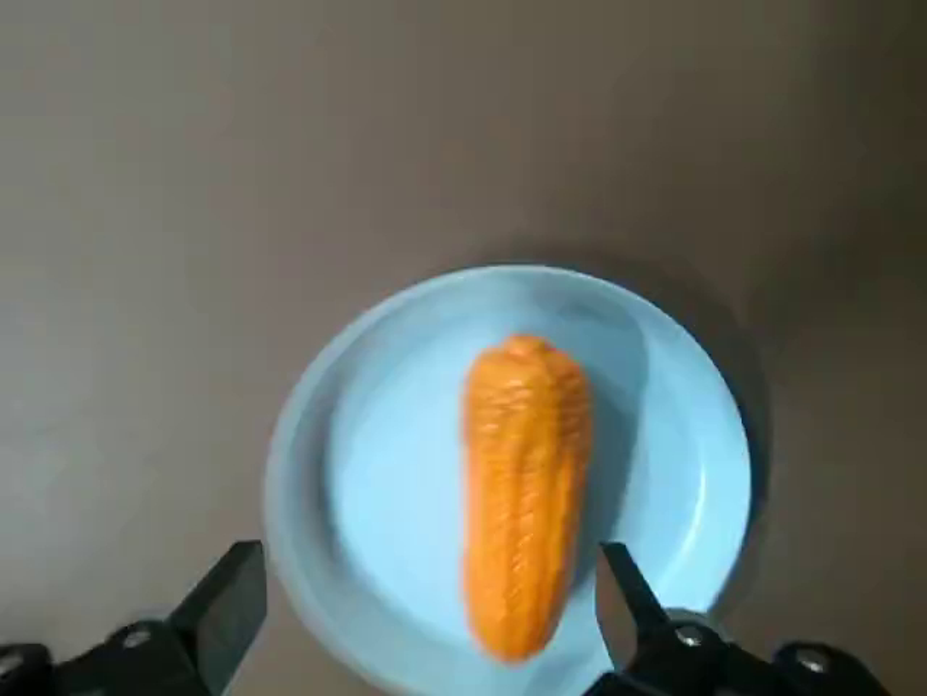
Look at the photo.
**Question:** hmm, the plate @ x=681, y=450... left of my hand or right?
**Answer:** Right.

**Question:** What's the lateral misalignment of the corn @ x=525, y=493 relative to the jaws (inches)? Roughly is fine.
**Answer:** 1 in right.

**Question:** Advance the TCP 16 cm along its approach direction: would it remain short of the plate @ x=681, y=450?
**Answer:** No.

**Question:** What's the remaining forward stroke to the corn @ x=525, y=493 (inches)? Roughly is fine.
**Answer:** 1 in.

